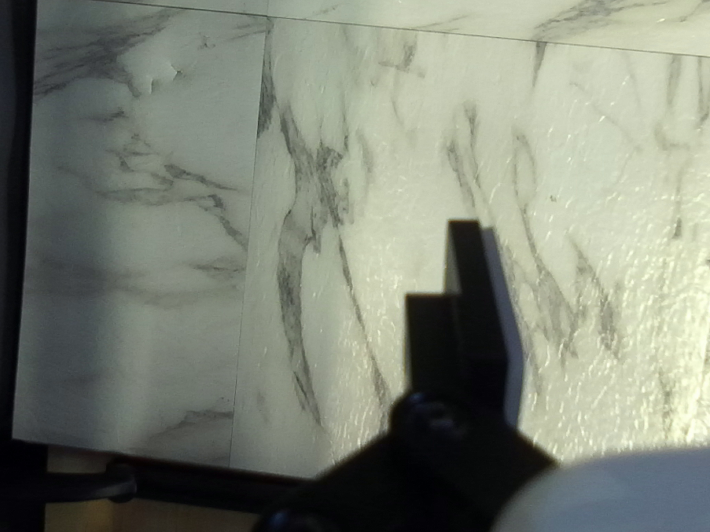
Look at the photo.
The range from the camera to the spot at column 251, row 439 is 59.3 cm.
The camera sees the spot at column 350, row 10 at a depth of 54.9 cm.
The distance between the lens and the spot at column 60, row 379 is 60.3 cm.
The distance between the camera and the spot at column 14, row 522 comes out to 63.3 cm.
